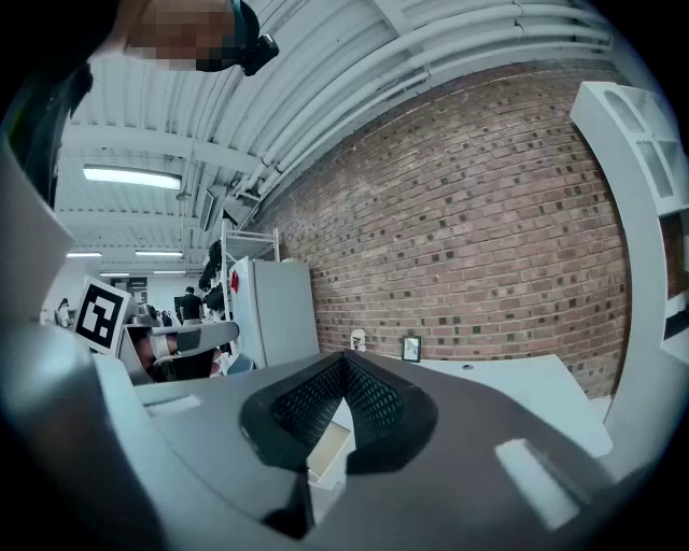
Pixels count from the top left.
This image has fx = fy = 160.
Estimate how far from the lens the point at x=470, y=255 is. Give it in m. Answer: around 0.698m
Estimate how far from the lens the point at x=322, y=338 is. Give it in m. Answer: around 1.391m
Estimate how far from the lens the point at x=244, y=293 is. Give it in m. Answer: around 0.986m
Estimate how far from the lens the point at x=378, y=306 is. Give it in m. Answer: around 1.044m
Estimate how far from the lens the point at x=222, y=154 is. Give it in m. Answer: around 1.278m
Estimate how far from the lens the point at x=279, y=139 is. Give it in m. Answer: around 1.114m
